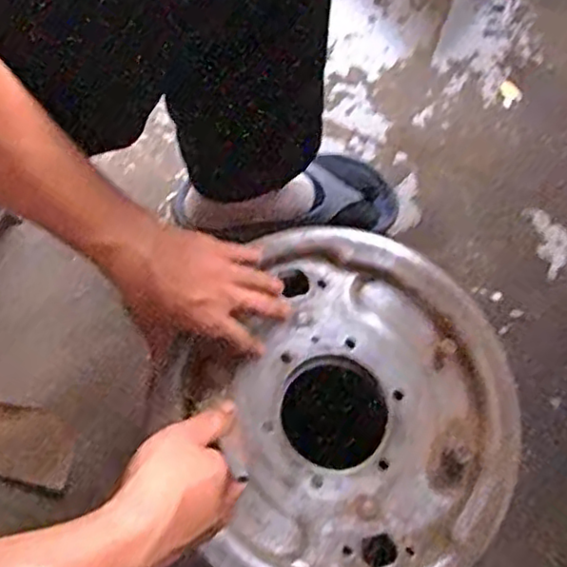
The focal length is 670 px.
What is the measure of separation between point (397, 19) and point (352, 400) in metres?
0.552

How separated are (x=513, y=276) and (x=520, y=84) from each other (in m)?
0.260

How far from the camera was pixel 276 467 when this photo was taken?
0.568 metres

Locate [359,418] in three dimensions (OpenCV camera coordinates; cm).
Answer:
(5.9, 10.9, 59.0)

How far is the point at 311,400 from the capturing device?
23.07 inches

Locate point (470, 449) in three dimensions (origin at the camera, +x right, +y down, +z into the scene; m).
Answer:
(0.148, 0.132, 0.595)

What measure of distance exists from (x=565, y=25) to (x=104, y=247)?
0.769m

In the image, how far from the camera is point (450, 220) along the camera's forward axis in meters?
0.846

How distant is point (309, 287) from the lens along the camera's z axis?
59.8 cm

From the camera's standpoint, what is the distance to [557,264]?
0.849m

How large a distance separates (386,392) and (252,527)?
15.5 centimetres

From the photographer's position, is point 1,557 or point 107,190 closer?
point 1,557

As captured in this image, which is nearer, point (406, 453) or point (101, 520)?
point (101, 520)

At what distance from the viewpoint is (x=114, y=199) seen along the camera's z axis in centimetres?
40.3

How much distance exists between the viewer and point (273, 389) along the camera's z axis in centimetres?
57.6

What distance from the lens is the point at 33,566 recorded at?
1.035ft

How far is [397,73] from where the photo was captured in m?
0.869

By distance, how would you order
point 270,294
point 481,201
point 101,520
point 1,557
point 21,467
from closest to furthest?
point 1,557
point 101,520
point 270,294
point 21,467
point 481,201

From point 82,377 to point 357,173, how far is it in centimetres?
39.6

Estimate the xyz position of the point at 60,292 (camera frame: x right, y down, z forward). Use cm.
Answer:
(-26.4, 1.0, 76.6)

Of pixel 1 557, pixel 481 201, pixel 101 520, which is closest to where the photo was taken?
pixel 1 557

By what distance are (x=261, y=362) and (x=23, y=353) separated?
1.077ft

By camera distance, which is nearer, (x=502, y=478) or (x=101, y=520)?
(x=101, y=520)
